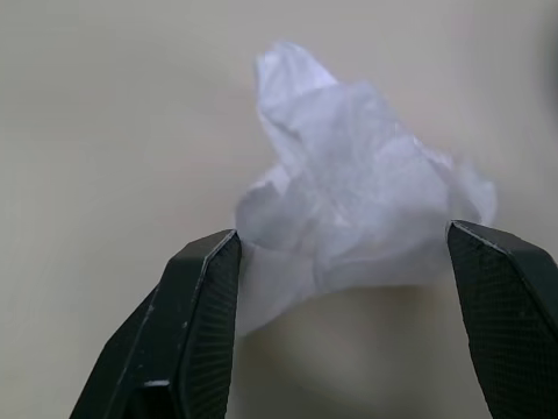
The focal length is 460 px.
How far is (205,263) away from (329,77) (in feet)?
0.17

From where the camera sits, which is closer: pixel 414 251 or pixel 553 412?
pixel 553 412

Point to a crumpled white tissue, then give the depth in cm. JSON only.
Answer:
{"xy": [355, 200], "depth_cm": 9.4}

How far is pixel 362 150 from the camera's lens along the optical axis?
0.09 metres

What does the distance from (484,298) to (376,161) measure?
3.4 centimetres

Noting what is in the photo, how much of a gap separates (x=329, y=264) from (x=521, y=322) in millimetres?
40

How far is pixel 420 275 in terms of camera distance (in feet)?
0.33

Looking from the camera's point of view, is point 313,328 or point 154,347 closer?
point 154,347

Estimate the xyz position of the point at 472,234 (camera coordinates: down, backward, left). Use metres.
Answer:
(0.005, -0.086, -0.037)

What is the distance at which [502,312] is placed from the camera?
7.2 centimetres

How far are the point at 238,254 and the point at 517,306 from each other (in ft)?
0.18

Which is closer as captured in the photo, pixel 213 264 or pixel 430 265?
pixel 213 264

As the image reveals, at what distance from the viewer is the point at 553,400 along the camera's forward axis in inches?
2.31

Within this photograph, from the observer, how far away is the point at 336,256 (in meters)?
0.10

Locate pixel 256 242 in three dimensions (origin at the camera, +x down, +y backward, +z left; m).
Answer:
(0.007, -0.101, 0.005)

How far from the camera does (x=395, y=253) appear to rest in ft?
0.32

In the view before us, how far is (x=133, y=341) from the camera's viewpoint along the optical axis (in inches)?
2.50

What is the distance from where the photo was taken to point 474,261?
8.4 centimetres
